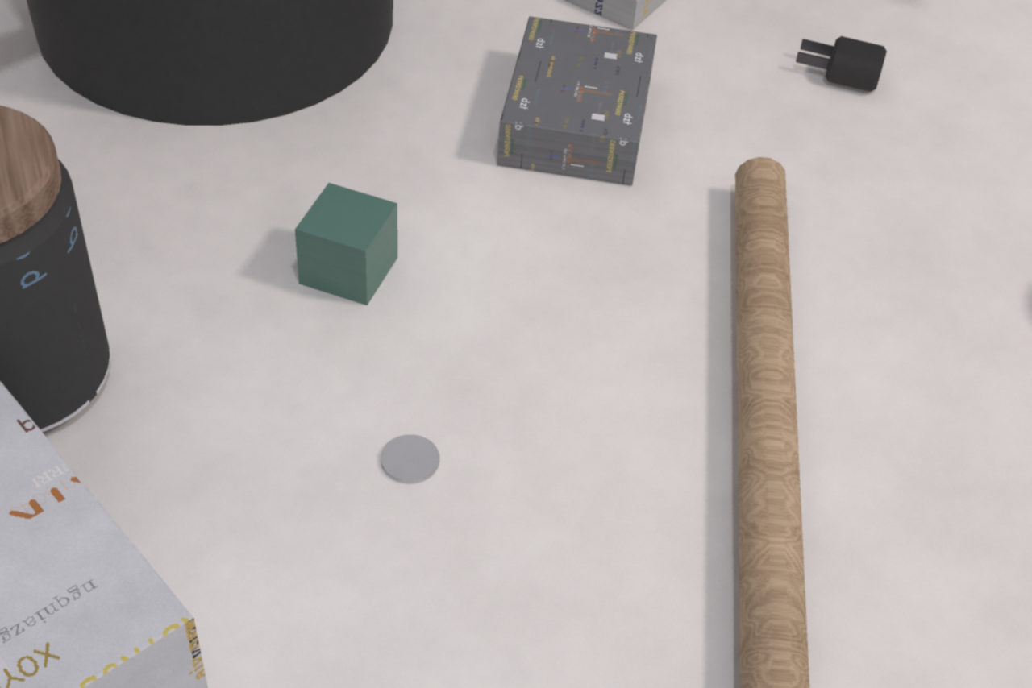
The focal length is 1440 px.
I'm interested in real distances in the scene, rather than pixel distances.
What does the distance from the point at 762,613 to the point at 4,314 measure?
11.83 inches

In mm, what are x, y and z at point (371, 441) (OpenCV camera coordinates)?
(-60, 40, 599)

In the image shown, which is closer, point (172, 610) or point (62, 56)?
point (172, 610)

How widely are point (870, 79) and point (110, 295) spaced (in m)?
0.410

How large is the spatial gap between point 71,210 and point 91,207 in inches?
5.87

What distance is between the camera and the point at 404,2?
814 millimetres

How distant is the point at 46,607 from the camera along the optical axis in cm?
47.2

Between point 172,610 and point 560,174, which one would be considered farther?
point 560,174

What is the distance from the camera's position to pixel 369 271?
2.101 feet

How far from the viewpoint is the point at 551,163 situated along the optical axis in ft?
2.347

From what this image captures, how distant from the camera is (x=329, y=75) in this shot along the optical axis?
0.741m

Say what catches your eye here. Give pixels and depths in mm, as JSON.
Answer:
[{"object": "charger", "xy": [846, 61], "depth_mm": 770}, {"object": "coin", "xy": [409, 458], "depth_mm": 592}]

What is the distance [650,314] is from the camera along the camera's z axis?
65.8 cm

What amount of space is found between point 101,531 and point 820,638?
268 millimetres

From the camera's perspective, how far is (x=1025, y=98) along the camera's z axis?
0.786 metres

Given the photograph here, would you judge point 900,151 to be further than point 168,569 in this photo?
Yes

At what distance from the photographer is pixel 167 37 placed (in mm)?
689

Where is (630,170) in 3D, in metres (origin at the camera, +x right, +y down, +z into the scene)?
(0.056, -0.086, 0.710)
